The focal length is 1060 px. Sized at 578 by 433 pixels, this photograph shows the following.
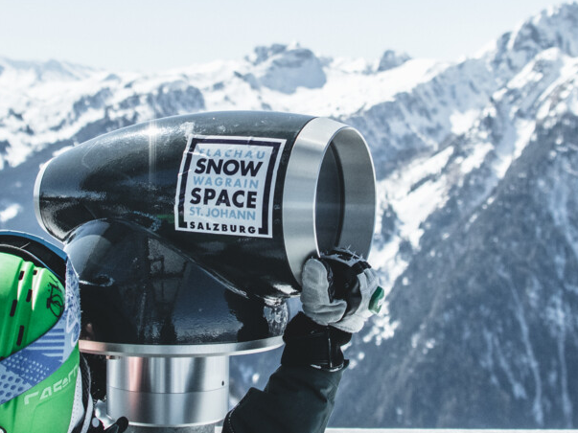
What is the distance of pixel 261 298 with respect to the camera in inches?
112

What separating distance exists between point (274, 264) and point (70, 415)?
24.4 inches

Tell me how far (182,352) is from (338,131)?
28.2 inches

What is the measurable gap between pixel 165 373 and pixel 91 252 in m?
0.37

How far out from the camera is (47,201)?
3.07 metres

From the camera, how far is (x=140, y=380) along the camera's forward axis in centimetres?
275

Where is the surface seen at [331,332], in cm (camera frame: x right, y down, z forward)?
(11, 30, 270)

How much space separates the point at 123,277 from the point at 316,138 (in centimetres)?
61

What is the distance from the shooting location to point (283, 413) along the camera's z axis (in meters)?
2.65

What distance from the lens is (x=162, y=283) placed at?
2699 millimetres

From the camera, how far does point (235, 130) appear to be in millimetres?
2747

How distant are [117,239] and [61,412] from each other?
0.50 m

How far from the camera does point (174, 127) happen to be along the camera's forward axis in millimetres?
2836

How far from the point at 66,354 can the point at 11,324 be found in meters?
0.16

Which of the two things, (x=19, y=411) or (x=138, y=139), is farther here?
(x=138, y=139)

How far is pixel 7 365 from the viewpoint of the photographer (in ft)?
7.69

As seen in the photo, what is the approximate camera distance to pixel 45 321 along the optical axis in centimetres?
238

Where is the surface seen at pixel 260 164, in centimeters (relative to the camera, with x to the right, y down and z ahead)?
(-7, -13, 261)

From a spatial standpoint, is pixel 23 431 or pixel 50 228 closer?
pixel 23 431

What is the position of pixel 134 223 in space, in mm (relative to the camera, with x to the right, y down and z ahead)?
(-411, 19, 2805)
